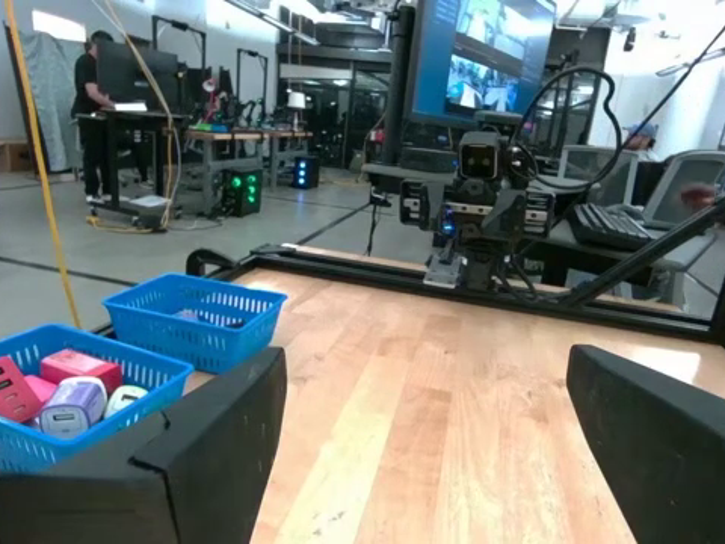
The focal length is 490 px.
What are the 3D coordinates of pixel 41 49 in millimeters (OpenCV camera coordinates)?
(-2549, -1772, 3966)

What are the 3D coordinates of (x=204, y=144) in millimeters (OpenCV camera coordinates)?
(-1302, -1056, 4101)

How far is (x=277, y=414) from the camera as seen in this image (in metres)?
0.099

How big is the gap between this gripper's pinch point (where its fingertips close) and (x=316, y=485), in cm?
27.2

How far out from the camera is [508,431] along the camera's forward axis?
0.430 m

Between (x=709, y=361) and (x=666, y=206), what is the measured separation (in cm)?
116.0

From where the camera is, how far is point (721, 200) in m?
0.647

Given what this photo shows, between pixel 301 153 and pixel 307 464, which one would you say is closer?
pixel 307 464

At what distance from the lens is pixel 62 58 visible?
13.282 ft

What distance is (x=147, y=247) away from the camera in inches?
134.30

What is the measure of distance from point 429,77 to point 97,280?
2.366 metres

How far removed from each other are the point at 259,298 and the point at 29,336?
0.213m

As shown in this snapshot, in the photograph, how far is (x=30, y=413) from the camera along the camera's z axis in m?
0.334

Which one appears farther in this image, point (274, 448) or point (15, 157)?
point (15, 157)

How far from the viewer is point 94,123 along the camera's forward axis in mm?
3687

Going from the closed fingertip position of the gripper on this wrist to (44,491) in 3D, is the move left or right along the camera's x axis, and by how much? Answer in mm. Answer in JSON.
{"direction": "left", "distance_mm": 41}

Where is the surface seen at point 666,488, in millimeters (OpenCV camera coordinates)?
(47, 34, 73)

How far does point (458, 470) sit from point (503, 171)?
1.211 feet

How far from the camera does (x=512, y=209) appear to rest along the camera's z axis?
1.772 ft

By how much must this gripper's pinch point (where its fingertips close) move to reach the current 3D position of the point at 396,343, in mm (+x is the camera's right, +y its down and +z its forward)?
(27, 66, 477)

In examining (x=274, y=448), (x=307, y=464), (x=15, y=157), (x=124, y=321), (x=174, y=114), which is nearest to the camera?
(x=274, y=448)

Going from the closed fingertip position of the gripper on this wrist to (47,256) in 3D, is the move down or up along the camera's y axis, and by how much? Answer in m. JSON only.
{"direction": "up", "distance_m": 0.120}

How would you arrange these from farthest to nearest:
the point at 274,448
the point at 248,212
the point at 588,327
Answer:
the point at 248,212 → the point at 588,327 → the point at 274,448

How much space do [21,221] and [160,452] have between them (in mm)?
4588

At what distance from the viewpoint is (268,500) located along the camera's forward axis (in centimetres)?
32.6

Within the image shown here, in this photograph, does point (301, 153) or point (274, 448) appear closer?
point (274, 448)

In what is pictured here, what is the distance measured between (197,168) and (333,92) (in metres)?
1.551
